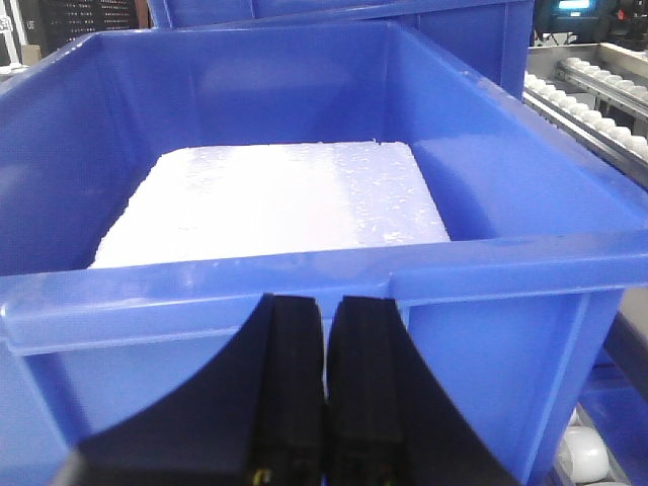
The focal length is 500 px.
Question: Say the depth of point (351, 129). [cm]
Answer: 61.3 centimeters

Question: At which pixel can you see the white foam slab, and how far away, in cm?
Answer: (272, 203), 40.3 centimeters

